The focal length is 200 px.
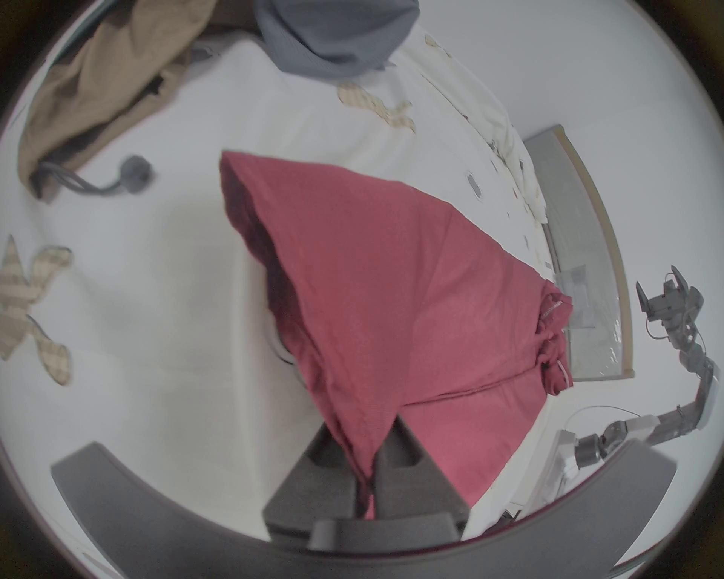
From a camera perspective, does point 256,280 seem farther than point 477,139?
No

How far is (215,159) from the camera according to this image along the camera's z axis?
0.191 ft

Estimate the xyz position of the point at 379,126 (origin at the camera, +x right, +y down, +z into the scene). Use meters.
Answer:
(0.014, -0.124, 0.120)

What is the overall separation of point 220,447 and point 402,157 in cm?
19.0

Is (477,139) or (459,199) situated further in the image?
(477,139)

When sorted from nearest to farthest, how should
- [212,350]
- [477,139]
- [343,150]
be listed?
[212,350] → [343,150] → [477,139]

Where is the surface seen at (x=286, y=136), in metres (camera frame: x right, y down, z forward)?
(-0.037, -0.075, 0.076)

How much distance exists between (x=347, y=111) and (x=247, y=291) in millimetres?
134

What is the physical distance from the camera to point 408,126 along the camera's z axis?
0.471 feet

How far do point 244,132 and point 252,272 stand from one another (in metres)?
0.068

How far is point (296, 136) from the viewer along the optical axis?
0.261ft

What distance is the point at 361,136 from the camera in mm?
106

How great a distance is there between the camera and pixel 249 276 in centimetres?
6.1

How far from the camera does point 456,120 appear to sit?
285 millimetres

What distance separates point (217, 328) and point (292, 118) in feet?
0.354

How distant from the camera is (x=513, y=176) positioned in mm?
482

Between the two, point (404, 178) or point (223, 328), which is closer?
point (223, 328)

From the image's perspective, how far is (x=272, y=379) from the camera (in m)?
0.058

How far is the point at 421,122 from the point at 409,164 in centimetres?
10.0

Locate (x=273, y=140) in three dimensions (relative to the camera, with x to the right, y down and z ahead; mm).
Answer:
(-42, -71, 73)

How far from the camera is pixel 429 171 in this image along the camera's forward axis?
0.149 meters

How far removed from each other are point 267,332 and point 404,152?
0.155m

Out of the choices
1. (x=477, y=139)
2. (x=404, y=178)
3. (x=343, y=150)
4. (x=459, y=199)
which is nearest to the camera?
(x=343, y=150)
